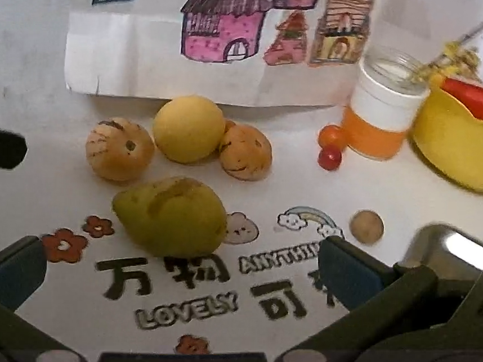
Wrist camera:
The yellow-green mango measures 2.6 in across.
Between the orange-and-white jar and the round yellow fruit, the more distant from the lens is the orange-and-white jar.
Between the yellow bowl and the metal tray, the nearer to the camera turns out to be the metal tray.
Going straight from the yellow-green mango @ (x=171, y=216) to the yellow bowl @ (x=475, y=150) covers 14.0 in.
